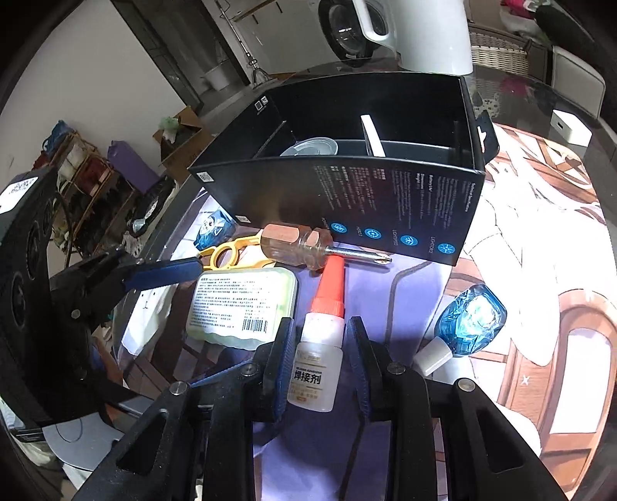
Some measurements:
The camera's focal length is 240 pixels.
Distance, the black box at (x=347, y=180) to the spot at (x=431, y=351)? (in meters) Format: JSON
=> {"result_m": 0.088}
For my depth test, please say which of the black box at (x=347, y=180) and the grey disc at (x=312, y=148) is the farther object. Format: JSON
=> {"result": "grey disc"}
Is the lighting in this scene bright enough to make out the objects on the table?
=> Yes, it is well lit.
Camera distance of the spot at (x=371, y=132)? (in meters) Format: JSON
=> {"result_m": 0.140}
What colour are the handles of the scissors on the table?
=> The scissors' handles are yellow.
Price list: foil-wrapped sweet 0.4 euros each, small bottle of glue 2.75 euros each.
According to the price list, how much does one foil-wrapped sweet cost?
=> One foil-wrapped sweet costs 0.4 euros.
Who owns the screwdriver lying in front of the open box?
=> The photo can't tell.
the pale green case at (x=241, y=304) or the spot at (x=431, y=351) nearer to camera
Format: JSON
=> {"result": "spot at (x=431, y=351)"}
